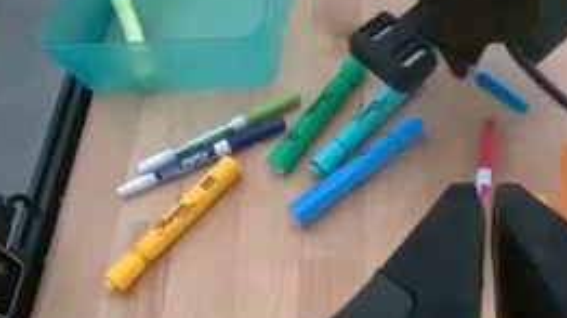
### Is the distance from the camera to the spot at 208,306 greater than the distance to the spot at 48,141? True or false?
false

### From this vantage point, how far off is the spot at 72,59 in cm? Round it.
61cm

### Tell me the distance between the spot at 130,223 and the spot at 503,109. Measure in cm. Round it.
30cm

